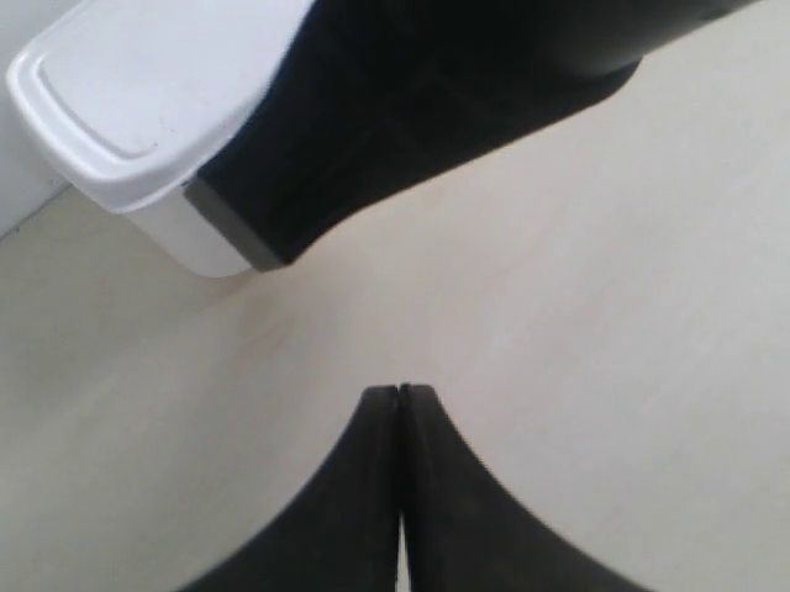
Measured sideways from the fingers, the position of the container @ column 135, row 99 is 8.7 centimetres left.
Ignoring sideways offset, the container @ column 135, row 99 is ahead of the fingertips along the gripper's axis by 10.9 centimetres.
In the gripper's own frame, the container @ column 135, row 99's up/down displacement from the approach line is 5.3 centimetres up.
